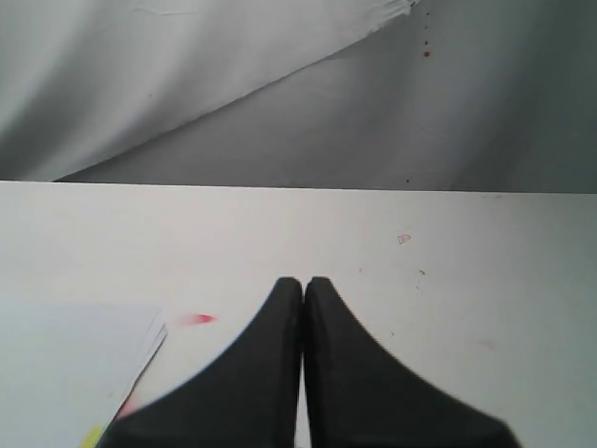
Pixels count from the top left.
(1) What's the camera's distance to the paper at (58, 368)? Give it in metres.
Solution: About 0.400 m from the camera.
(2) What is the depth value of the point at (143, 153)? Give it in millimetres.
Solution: The depth is 963 mm.
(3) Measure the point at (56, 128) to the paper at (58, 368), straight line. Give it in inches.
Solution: Around 25.8 in.
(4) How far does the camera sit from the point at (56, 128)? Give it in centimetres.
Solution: Its depth is about 91.4 cm.
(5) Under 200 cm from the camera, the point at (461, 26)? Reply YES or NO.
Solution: YES
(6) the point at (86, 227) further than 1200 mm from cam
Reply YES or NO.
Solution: NO
